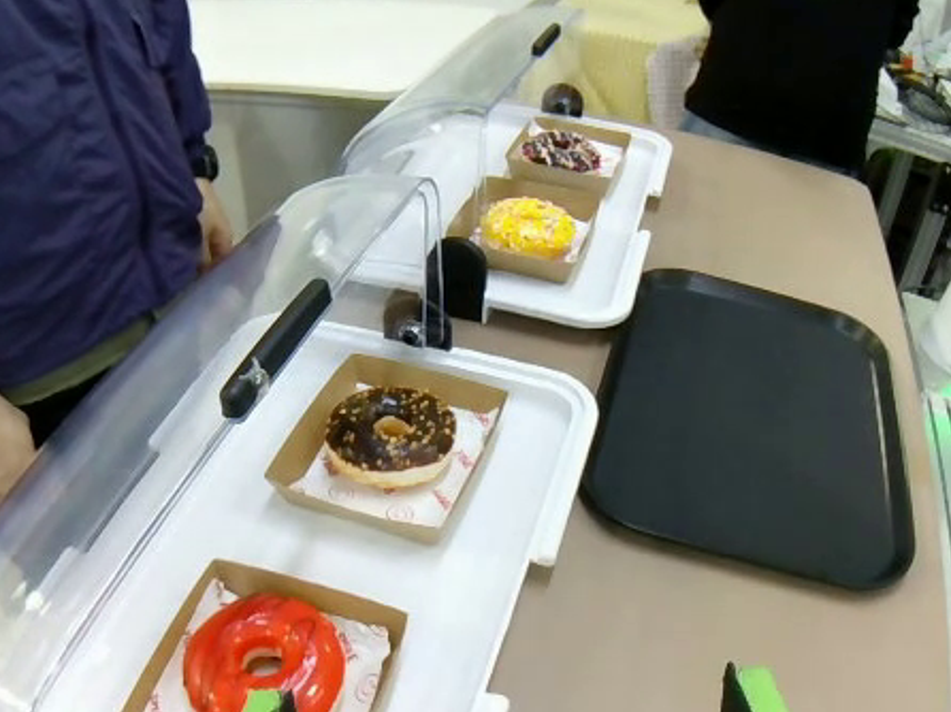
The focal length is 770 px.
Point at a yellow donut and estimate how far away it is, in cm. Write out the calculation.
Position in the image: (529, 227)
Opposite edges: (482, 228), (574, 228)
Size in pixels = 574 − 482 = 92 px
True size ≈ 9.2 cm
Depth = focal length × true size / size in pixels = 770 × 9.2 / 92 = 77.0 cm
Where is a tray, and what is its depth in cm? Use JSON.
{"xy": [747, 446], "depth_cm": 58.7}
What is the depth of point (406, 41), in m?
1.280
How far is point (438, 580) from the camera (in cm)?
49.2
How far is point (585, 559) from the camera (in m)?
0.511
